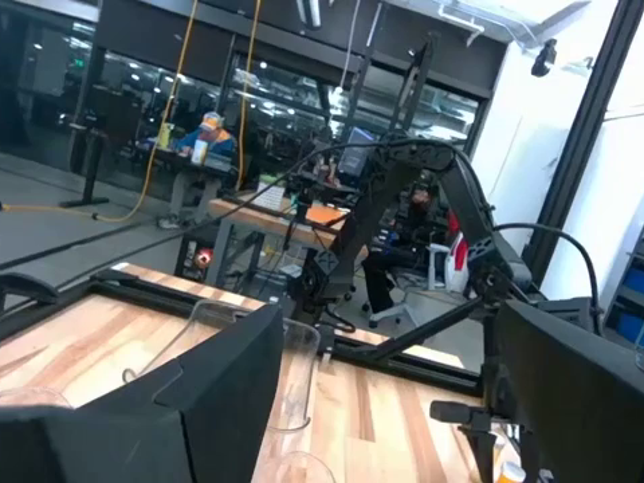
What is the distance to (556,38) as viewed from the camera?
4.101 meters

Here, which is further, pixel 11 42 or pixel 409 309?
pixel 11 42

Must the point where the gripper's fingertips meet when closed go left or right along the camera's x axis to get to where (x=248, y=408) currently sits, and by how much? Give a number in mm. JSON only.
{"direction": "left", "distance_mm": 31}

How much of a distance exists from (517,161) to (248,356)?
485.6 cm

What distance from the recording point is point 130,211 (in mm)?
4175

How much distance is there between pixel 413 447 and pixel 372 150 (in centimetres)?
44.8

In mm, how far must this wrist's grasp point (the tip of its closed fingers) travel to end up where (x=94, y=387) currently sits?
516

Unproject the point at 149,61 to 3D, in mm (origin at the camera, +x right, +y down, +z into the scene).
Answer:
(-1550, -1631, 4021)

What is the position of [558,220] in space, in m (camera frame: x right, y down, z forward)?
(0.415, -0.036, 0.734)

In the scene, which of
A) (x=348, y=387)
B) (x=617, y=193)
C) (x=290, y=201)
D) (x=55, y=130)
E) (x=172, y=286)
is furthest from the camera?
(x=55, y=130)

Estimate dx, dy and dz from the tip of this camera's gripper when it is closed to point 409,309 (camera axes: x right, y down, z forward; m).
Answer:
(0.661, 0.499, 3.186)

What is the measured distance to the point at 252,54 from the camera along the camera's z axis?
410.3cm

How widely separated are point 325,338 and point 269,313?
2.279 feet

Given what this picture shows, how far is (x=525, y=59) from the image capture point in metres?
4.319

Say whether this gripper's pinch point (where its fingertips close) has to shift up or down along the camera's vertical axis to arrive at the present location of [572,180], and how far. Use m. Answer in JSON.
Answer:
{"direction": "up", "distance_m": 0.126}

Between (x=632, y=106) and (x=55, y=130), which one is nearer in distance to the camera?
(x=632, y=106)

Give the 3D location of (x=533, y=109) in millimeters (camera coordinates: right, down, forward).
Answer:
(2176, -1360, 4330)

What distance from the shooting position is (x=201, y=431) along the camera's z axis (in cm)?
6.4

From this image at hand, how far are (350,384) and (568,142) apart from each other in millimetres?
557

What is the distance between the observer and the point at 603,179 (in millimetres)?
3788

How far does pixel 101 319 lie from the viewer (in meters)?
0.667

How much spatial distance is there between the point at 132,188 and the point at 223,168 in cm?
118.5

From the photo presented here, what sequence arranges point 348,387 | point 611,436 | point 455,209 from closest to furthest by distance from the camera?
point 611,436 < point 455,209 < point 348,387

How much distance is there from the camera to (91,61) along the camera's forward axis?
400.0cm

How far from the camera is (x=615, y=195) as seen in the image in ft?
12.160

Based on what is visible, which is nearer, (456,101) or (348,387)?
(348,387)

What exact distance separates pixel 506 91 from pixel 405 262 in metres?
2.681
